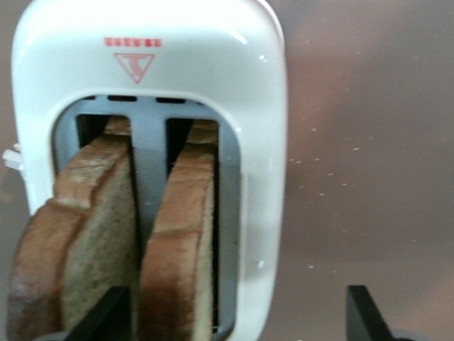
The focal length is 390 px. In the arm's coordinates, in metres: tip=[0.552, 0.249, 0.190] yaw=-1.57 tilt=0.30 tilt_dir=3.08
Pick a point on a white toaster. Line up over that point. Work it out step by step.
White toaster: at (146, 13)
Spot straight below the gripper: (245, 242)
Offset right in the picture ≈ -0.037 m
Offset up in the picture ≈ 0.111 m
Picture right, in the arm's axes = (cos(yaw), sin(yaw)) = (cos(-1.57), sin(-1.57)) = (0.001, -1.000)
Picture up, in the arm's axes = (-sin(yaw), cos(yaw)) = (1.000, 0.001)
Move = offset right × picture right + offset up × picture up = -0.037 × (0.001, -1.000) + 0.111 × (1.000, 0.001) = (0.111, 0.037) m
Goal = tip + move = (0.552, 0.249) + (0.111, 0.037) = (0.663, 0.286) m
Length of the move = √(0.111² + 0.037²) = 0.117 m
Lined up before moving (within 0.02 m)? 0.117 ≥ 0.02, so no
